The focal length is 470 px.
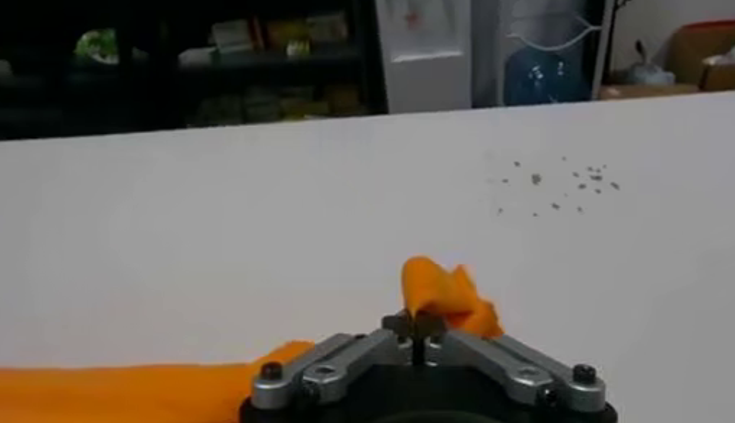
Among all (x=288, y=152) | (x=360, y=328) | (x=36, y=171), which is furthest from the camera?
(x=36, y=171)

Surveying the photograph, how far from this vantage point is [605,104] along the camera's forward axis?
53.6 cm

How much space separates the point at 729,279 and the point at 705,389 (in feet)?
0.327

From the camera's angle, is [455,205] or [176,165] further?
[176,165]

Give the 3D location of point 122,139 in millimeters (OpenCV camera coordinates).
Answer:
(-326, -96, 642)

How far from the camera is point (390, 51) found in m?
1.574

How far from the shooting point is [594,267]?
353 millimetres

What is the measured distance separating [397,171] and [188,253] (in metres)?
0.217

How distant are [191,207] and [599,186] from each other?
0.401 meters

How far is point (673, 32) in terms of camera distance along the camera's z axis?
1.785 metres

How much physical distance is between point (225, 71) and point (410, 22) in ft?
2.332

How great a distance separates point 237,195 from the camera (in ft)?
1.634

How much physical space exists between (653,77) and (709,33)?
1.052 feet

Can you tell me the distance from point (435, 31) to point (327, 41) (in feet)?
1.485

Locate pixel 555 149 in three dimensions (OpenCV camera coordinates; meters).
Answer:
(0.195, -0.065, 0.481)

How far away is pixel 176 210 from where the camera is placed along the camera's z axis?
0.493 metres

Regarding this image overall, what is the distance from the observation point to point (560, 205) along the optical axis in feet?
1.352

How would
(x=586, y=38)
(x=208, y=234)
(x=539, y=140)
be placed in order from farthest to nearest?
1. (x=586, y=38)
2. (x=539, y=140)
3. (x=208, y=234)

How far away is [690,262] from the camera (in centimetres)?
34.2

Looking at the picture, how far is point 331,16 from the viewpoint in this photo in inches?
69.50

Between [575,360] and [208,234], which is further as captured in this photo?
[208,234]

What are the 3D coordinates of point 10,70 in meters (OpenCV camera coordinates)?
(-1.425, -0.566, 1.940)

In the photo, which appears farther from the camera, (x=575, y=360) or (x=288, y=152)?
(x=288, y=152)
